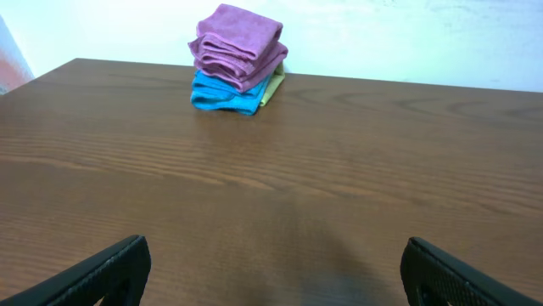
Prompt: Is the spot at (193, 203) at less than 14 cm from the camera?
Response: no

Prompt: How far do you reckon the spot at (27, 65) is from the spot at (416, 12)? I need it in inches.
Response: 36.0 in

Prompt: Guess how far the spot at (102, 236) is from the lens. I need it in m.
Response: 0.274 m

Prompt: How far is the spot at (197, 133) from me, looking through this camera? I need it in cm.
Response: 41.7 cm

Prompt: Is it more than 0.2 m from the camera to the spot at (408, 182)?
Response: yes

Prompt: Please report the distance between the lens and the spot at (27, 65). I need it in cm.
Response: 68.9 cm

